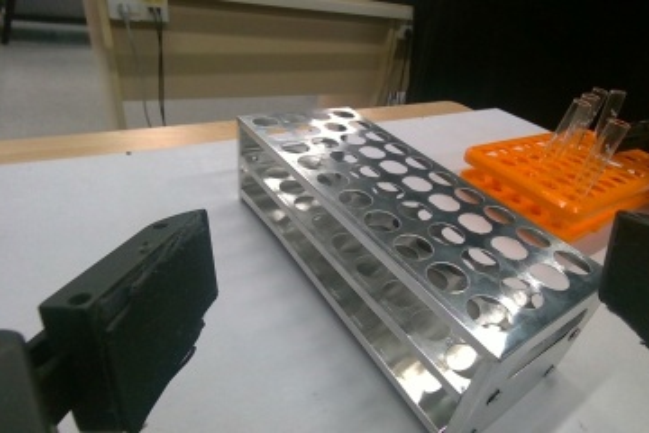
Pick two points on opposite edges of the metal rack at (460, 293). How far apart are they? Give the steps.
True span ~ 12.0 cm
Edges: (345, 324), (445, 169)
Span in the image = sqrt((445 - 345)**2 + (324 - 169)**2) = 184 px
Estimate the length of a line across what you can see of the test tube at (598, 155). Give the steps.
True span ~ 6.1 cm
Edges: (578, 190), (620, 121)
Span in the image = sqrt((620 - 578)**2 + (190 - 121)**2) = 81 px
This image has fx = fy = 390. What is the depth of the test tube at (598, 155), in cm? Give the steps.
Depth = focal length * true span / span in the image = 390 * 6.1 / 81 = 29.4 cm
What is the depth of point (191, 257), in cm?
7.9
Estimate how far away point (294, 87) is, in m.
1.72
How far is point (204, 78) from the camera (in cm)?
148.7
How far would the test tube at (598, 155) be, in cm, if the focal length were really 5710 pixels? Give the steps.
Depth = focal length * true span / span in the image = 5710 * 6.1 / 81 = 430.0 cm
